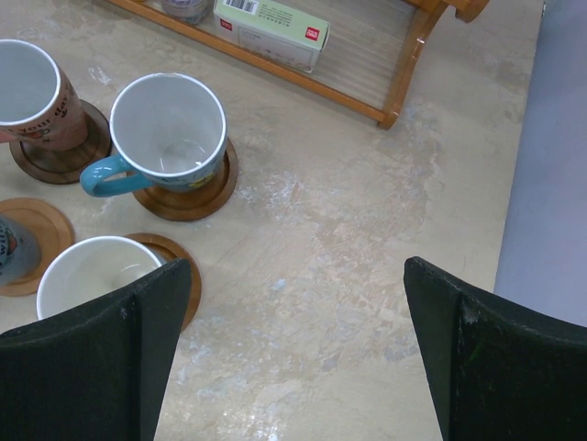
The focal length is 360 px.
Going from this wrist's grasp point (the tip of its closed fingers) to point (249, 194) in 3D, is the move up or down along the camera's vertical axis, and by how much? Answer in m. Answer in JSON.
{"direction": "up", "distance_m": 0.049}

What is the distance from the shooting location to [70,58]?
0.366 metres

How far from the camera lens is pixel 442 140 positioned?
1.439 ft

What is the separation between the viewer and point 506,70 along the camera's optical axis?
0.474m

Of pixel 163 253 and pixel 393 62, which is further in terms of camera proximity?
pixel 393 62

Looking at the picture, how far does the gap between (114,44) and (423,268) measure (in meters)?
0.403

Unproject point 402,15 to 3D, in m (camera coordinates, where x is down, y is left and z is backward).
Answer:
(-0.266, -0.130, -0.452)

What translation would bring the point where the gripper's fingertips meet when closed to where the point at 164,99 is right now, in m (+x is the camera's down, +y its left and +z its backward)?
(-0.118, 0.109, -0.141)

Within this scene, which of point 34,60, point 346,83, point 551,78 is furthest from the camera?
point 551,78

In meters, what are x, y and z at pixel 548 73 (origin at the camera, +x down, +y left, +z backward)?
(-0.205, -0.337, -0.481)

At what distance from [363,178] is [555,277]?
23.3 cm

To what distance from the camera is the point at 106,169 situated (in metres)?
0.264

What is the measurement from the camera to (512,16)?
49.0 centimetres

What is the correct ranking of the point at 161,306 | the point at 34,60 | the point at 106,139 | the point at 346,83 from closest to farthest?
1. the point at 161,306
2. the point at 34,60
3. the point at 106,139
4. the point at 346,83

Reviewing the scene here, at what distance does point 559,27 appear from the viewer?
19.38 inches

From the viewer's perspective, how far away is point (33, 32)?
0.362 meters

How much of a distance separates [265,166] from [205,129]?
0.272 ft

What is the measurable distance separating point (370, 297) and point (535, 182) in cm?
26.2

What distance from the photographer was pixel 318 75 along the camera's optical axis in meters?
0.418

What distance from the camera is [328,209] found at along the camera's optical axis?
39.7cm

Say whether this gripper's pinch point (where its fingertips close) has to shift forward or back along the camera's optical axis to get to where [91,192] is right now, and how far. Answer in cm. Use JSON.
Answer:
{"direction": "forward", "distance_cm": 12.3}

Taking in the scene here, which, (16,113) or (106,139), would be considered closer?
(16,113)

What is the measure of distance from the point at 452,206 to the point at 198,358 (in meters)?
0.329

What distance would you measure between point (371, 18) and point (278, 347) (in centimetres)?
40.3

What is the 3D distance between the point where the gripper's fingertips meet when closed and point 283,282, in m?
0.231

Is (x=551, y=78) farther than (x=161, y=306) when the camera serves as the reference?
Yes

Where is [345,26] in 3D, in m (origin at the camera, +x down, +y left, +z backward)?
(-0.242, -0.055, -0.434)
